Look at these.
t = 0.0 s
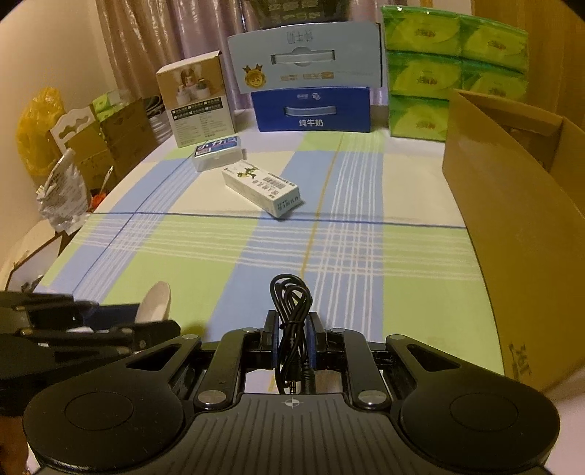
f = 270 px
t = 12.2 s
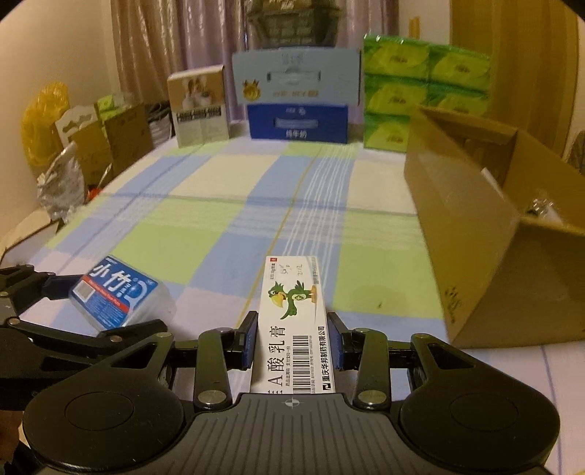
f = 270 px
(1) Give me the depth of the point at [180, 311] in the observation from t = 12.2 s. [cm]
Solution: 24.4 cm
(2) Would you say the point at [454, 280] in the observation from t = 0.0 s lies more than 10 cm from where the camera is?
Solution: yes
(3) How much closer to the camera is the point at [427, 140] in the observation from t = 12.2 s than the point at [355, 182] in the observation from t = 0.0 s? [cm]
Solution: 7.1 cm
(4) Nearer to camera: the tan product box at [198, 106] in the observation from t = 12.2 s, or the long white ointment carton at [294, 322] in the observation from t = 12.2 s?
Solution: the long white ointment carton
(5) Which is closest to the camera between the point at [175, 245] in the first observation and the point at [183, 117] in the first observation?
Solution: the point at [175, 245] in the first observation
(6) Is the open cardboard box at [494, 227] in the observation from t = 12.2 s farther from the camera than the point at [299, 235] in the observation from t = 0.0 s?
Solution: no
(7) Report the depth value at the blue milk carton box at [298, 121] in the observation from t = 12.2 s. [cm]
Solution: 55.7 cm
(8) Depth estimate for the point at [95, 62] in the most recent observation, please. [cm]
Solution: 121.3 cm
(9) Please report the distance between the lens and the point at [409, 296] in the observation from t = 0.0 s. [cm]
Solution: 22.4 cm
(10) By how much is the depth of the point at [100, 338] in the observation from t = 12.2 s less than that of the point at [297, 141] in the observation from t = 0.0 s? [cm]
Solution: 35.9 cm
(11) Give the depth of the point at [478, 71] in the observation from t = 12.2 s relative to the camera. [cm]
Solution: 35.1 cm
